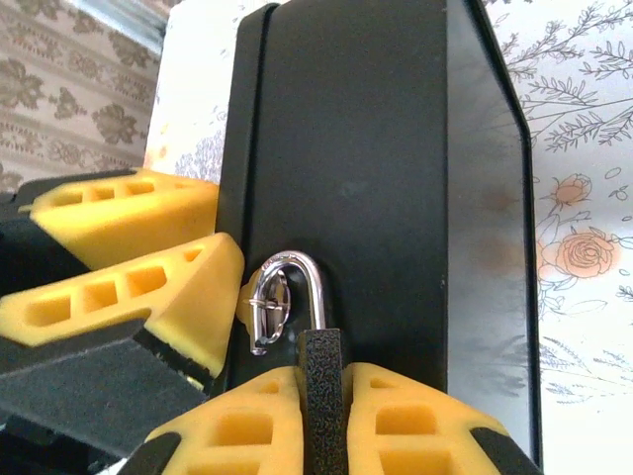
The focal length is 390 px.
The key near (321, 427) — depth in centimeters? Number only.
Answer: 7.6
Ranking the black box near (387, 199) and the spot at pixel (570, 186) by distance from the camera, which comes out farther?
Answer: spot at pixel (570, 186)
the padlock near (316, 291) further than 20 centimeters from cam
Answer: no
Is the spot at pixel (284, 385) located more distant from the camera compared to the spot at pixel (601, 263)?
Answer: no
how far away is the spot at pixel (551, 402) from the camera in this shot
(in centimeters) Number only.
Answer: 21.7
